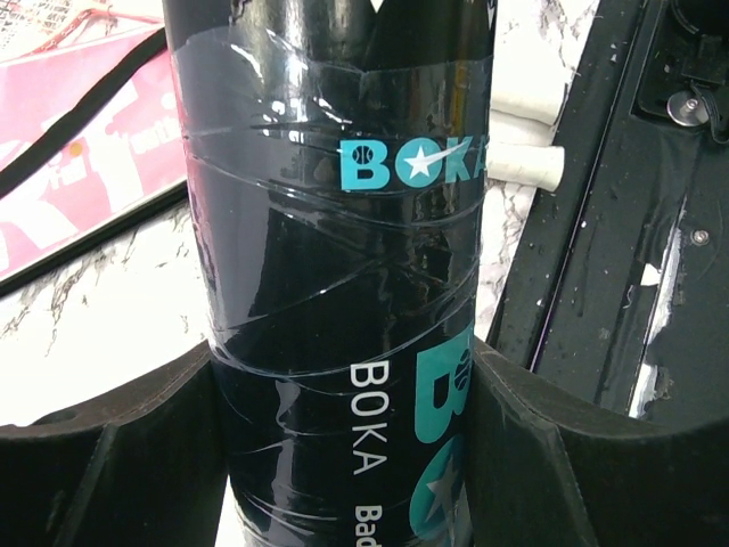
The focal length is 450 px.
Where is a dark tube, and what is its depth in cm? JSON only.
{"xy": [335, 116], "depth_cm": 7.4}
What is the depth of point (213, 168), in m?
0.08
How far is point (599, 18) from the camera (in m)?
0.36
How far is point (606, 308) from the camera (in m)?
0.30
